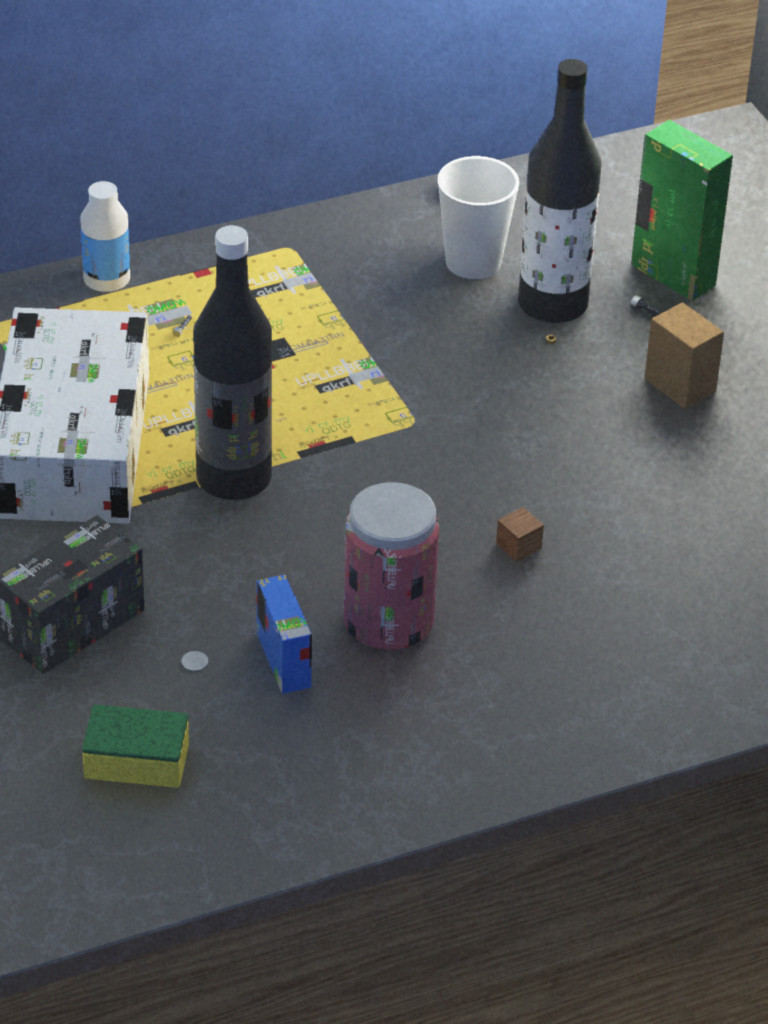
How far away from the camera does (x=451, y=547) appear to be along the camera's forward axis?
9.532 ft

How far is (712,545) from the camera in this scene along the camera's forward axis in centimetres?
291.7

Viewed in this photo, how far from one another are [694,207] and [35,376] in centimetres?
72.1

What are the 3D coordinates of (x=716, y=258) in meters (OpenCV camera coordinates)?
(0.358, -0.273, 3.189)

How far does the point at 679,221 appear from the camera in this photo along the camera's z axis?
3151mm

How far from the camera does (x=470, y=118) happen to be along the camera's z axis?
12.026ft

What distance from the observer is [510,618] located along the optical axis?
2835 mm

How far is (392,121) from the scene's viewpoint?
361.9cm

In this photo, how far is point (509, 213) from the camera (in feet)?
10.40

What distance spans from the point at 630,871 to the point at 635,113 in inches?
39.02

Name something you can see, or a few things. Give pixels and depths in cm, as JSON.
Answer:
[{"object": "coin", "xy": [194, 661], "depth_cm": 277.9}]

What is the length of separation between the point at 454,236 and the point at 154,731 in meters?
0.77

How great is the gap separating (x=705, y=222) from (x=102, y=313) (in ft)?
2.11

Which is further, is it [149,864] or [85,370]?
[85,370]

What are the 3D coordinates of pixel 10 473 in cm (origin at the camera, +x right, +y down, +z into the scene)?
(-36.2, -3.7, 287.5)

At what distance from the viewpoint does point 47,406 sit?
114.73 inches

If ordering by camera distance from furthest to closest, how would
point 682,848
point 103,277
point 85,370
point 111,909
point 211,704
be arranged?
1. point 682,848
2. point 103,277
3. point 85,370
4. point 211,704
5. point 111,909

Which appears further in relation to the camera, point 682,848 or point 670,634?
point 682,848
